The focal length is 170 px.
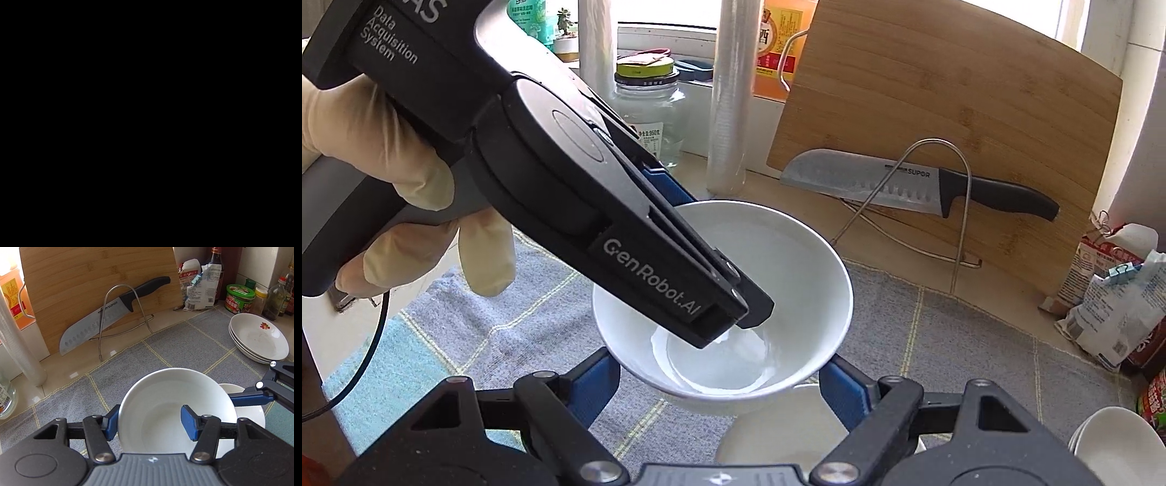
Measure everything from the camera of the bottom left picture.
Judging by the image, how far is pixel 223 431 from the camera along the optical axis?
0.09m

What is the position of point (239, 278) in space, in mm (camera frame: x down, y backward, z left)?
(-358, -529, -369)

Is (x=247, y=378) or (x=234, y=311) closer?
(x=247, y=378)

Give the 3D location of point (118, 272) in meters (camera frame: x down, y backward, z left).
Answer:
(-0.207, -0.321, 0.064)

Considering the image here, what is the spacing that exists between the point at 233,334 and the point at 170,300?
0.18 metres

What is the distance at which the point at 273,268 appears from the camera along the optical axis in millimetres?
383

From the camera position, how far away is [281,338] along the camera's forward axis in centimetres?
35.5

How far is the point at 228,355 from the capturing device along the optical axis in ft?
1.21

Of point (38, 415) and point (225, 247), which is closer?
point (38, 415)

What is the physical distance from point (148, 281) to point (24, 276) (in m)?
0.28

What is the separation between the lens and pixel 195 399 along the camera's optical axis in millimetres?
169

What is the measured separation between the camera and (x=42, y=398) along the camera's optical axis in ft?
1.03

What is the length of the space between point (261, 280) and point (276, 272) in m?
0.08

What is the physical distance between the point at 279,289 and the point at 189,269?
328 millimetres

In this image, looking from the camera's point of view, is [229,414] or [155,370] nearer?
[229,414]

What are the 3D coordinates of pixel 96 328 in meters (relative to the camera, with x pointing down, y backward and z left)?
(-0.083, -0.345, 0.109)

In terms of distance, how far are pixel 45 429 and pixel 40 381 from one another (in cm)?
32.0

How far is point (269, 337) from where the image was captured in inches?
15.16

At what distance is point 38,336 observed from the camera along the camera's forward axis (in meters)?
0.35

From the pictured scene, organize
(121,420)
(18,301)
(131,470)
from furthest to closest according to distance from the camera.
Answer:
(18,301) > (121,420) > (131,470)

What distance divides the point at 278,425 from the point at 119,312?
0.42 m

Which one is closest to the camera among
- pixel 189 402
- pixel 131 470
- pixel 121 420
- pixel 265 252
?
pixel 131 470

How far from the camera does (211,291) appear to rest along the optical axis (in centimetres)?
46.4
